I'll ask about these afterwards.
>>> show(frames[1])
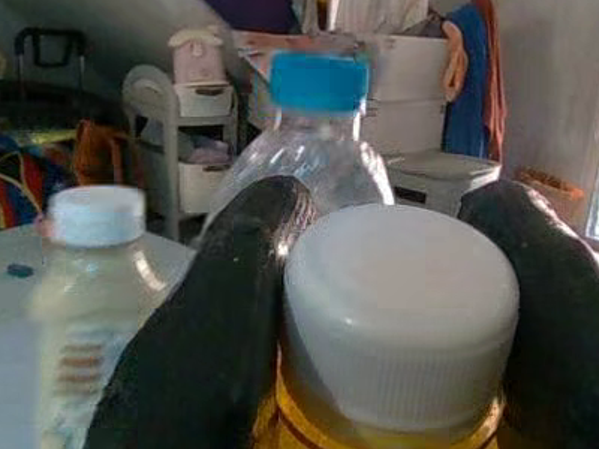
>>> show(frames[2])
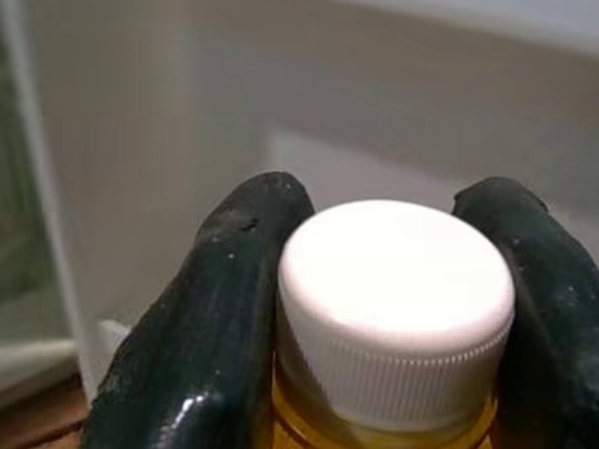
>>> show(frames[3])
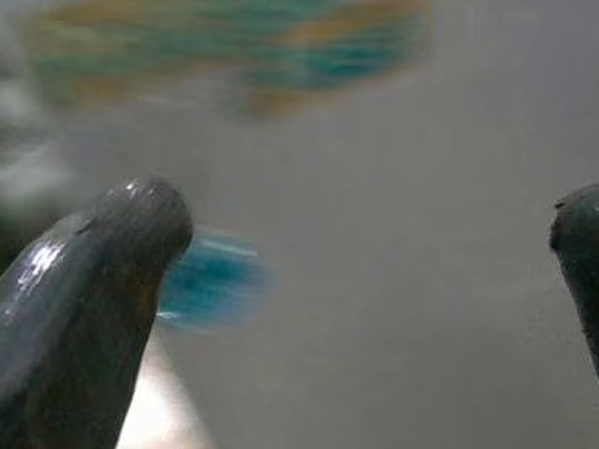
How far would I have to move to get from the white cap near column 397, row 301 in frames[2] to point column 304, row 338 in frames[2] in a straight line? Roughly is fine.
1 cm.
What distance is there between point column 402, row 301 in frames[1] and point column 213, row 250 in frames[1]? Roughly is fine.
2 cm.
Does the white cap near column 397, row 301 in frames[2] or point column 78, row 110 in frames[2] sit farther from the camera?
Point column 78, row 110 in frames[2].
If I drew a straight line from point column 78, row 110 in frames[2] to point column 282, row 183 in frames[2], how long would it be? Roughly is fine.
19 cm.
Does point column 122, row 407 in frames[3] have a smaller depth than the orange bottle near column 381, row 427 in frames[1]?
No.
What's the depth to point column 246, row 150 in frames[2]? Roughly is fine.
30 cm.
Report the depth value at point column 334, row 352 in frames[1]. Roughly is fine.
6 cm.
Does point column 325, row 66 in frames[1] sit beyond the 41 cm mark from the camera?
No.
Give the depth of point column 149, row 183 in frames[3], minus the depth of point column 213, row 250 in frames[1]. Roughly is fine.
3 cm.
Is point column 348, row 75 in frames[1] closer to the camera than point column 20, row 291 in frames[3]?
No.
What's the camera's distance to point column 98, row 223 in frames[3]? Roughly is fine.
8 cm.
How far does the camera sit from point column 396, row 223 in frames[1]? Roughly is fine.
8 cm.
